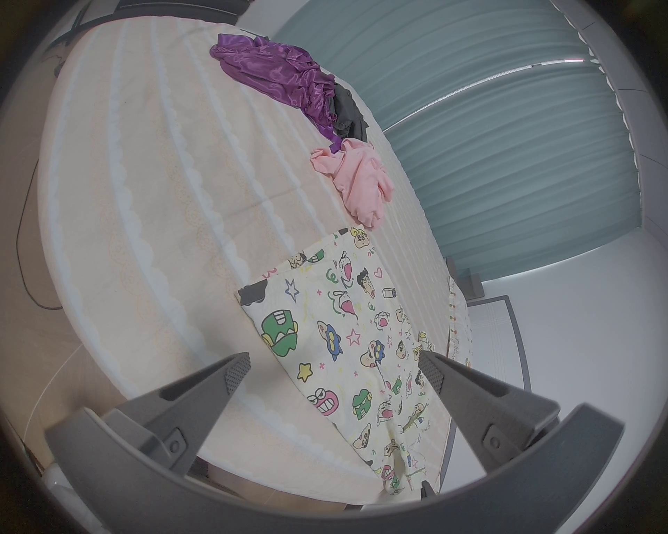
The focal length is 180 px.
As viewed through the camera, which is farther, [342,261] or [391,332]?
[391,332]

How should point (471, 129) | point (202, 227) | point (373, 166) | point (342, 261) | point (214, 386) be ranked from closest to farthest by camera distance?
point (214, 386), point (202, 227), point (342, 261), point (373, 166), point (471, 129)

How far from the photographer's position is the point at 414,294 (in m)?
0.550

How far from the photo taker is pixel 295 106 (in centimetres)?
33.8

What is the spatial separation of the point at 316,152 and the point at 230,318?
33.1 cm

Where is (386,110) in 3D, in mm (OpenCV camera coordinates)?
(426, -1245, 1116)

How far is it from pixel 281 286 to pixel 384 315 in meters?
0.261

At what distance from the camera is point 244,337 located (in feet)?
0.519

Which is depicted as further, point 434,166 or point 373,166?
point 434,166

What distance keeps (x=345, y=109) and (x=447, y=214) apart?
1.376 metres

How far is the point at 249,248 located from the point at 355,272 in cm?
19.0

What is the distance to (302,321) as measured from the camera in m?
0.198

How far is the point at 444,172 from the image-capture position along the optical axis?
120.2 centimetres

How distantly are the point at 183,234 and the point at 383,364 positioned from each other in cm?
37.9

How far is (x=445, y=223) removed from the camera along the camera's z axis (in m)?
1.428

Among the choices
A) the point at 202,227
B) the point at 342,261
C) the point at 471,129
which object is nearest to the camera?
the point at 202,227

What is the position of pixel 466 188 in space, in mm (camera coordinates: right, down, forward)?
(1078, -639, 1180)

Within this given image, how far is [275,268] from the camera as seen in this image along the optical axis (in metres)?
0.208

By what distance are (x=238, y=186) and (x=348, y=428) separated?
359 mm

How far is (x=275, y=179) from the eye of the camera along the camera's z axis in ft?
0.803

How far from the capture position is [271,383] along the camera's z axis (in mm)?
162

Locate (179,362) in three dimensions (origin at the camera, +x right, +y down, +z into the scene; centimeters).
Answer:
(-12.8, 7.9, 11.1)

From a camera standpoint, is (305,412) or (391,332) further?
(391,332)
